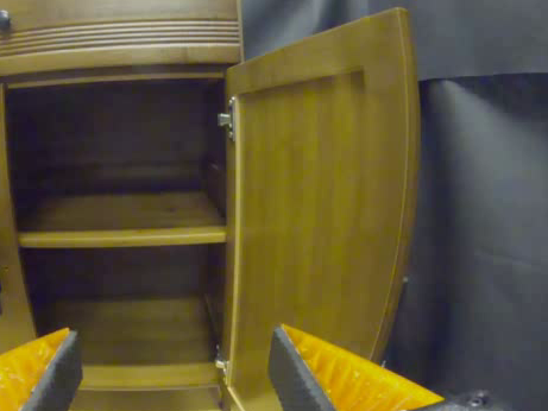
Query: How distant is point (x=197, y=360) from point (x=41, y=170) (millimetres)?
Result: About 536 mm, straight-line.
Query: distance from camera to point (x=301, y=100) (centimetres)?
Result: That's 28.6 cm.
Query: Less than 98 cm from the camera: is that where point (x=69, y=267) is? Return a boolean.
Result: True
